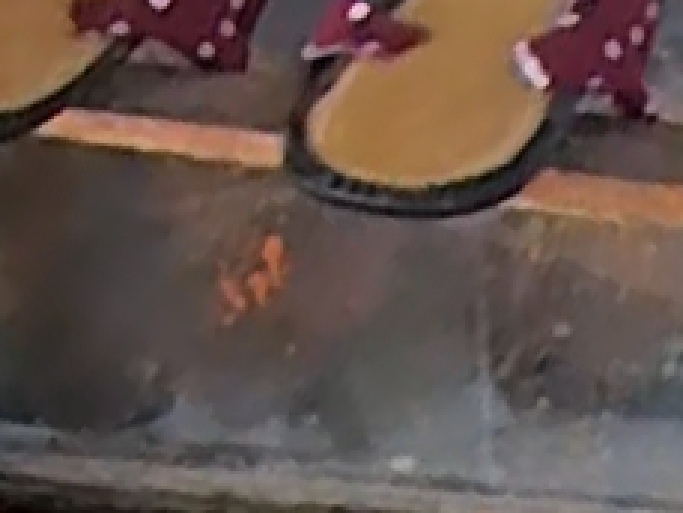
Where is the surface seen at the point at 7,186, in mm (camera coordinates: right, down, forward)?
(-159, -33, 844)

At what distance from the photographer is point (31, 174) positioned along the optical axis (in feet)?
2.73

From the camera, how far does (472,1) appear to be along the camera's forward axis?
0.47 m

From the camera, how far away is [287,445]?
84.6 cm

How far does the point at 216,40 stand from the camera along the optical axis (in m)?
0.49

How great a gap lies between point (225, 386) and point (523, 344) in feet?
0.49

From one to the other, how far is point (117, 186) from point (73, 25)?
1.150 feet

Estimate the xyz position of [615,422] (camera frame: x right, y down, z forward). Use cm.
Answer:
(12.5, 7.5, 77.9)

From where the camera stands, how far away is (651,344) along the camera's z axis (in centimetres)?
75.6

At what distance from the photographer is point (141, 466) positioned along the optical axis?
860 millimetres

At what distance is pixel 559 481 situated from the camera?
0.80 m

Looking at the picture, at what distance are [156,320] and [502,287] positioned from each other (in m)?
0.18

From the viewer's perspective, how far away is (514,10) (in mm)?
470

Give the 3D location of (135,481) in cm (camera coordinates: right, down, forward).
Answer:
(-10.1, 11.1, 85.8)

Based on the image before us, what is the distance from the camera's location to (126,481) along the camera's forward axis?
0.86m
